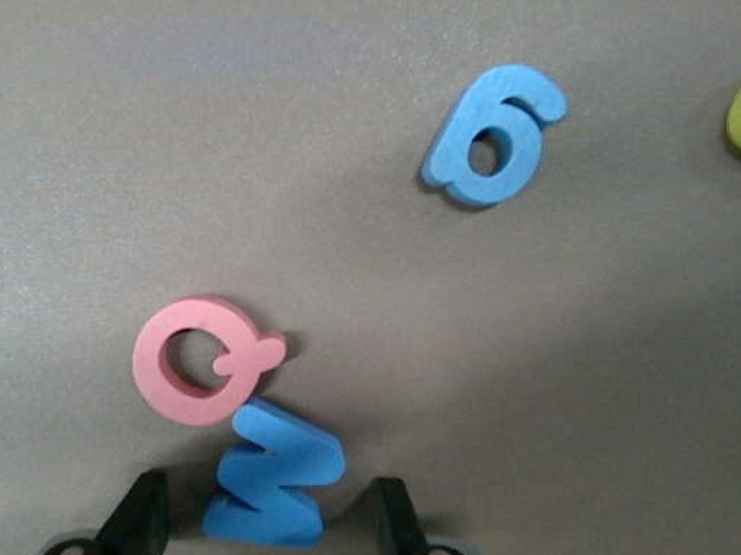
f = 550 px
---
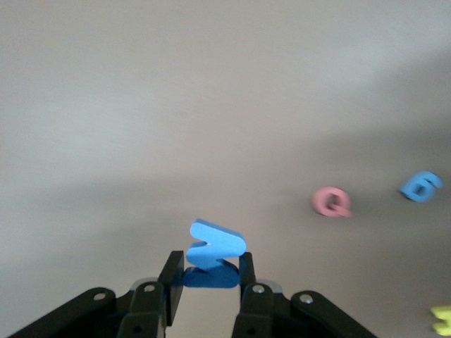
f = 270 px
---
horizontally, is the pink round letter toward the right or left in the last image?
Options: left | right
right
